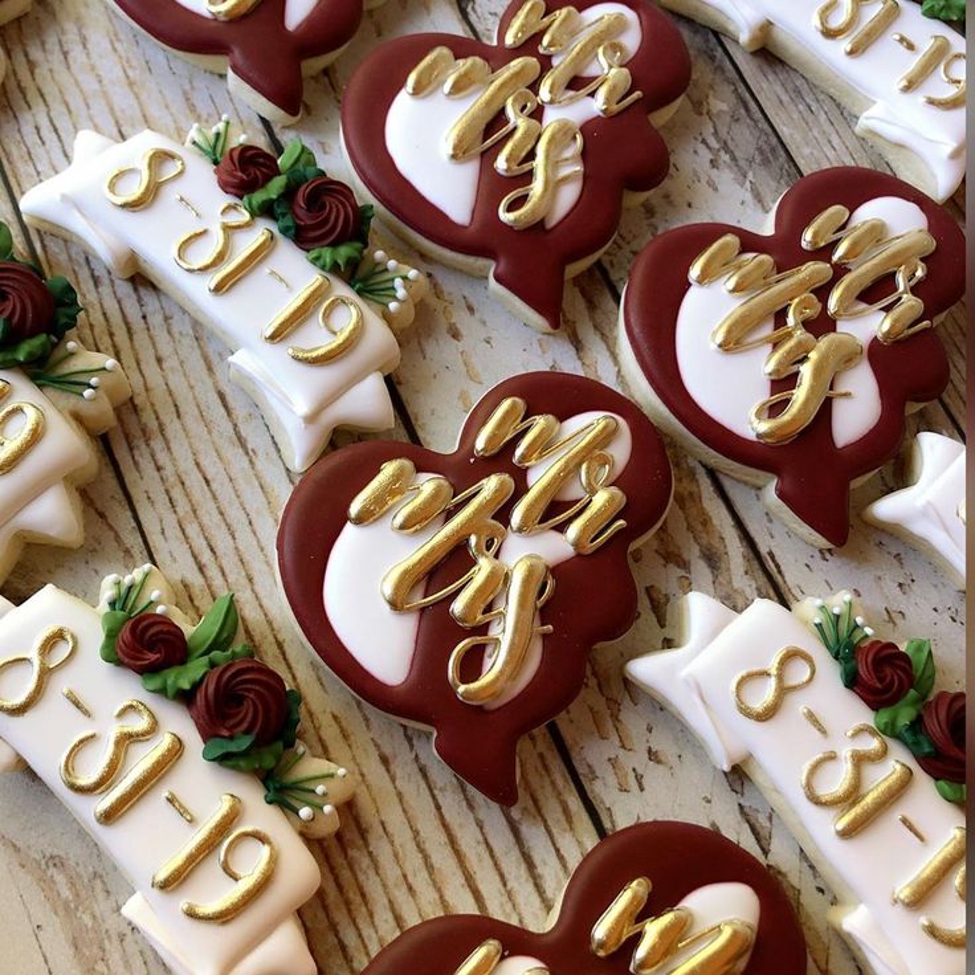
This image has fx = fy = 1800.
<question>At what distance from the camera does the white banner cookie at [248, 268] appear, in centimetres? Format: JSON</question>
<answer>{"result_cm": 36.9}</answer>
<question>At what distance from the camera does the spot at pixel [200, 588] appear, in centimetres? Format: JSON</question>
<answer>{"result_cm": 36.4}</answer>
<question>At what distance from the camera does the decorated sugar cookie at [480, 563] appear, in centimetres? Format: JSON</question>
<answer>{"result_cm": 35.2}</answer>
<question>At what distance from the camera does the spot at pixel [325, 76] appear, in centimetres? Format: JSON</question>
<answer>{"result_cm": 40.4}</answer>
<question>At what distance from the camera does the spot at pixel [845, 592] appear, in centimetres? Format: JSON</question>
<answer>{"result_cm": 36.9}</answer>
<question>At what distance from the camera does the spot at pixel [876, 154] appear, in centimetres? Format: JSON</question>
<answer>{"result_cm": 41.0}</answer>
